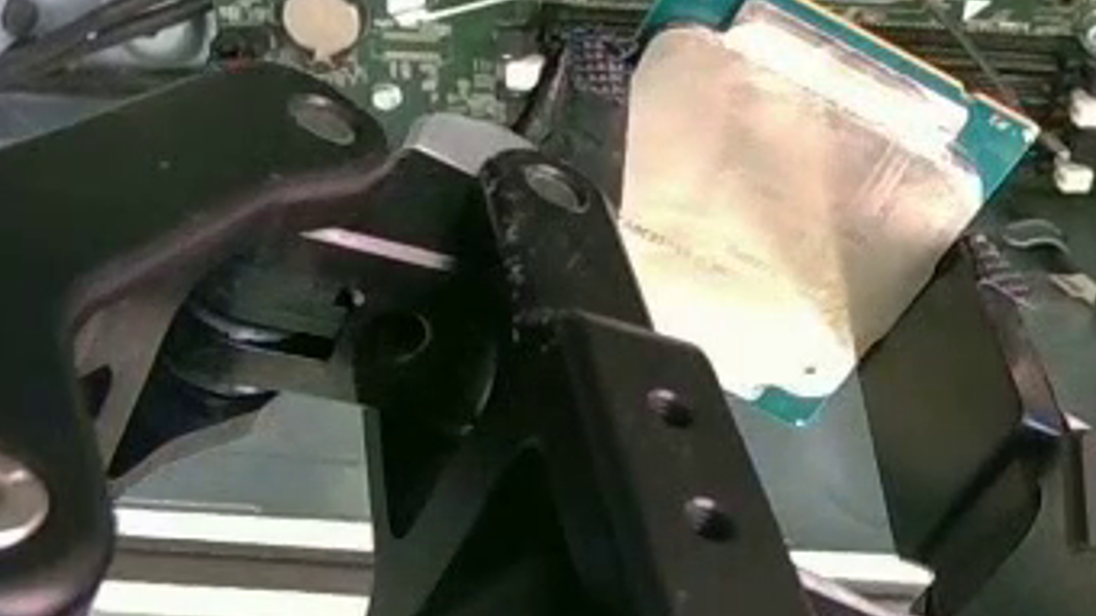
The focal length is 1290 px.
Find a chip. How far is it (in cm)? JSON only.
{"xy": [775, 198], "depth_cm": 14.2}
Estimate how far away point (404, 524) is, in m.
0.107
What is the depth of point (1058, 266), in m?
0.338
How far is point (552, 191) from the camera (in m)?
0.115
